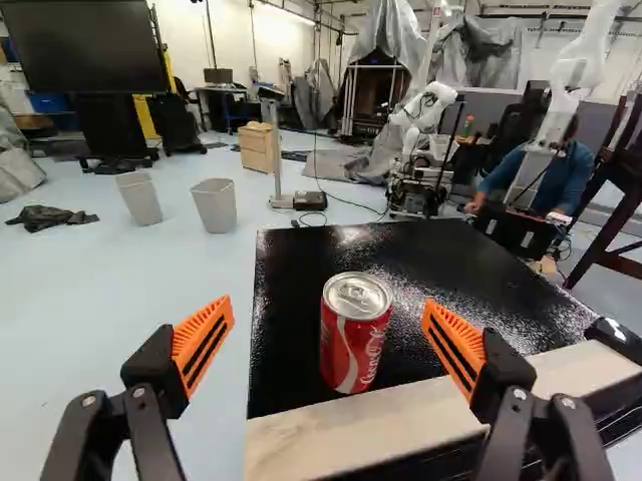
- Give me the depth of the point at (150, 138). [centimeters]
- Close to 418.7 centimeters.
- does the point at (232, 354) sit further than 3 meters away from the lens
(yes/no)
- No.
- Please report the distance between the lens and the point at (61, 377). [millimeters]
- Around 963 millimeters.
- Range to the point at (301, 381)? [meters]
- About 0.243 meters.
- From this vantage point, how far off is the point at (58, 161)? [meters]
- About 3.467 meters.
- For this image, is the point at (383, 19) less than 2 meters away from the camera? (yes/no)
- No.
